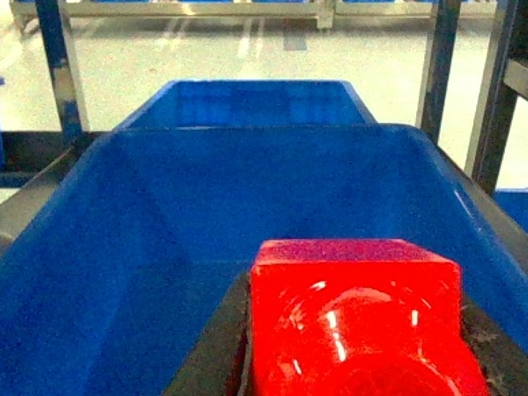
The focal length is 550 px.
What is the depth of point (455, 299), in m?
0.08
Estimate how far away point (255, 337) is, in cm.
7.7
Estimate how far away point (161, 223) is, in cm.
61.2
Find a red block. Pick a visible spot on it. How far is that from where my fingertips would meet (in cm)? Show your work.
Where the fingertips would meet: at (336, 287), depth ≈ 10.1 cm
Red block: at (360, 363), depth ≈ 6.4 cm
Ahead = object depth − fingertip depth = 6.4 − 10.1 = -3.7 cm
Right of the fingertips ≈ 0.0 cm
Down from the fingertips ≈ 0.1 cm
Straight-line distance = √(ahead² + right² + down²) = √((-3.7)² + 0.0² + 0.1²) = 3.7 cm
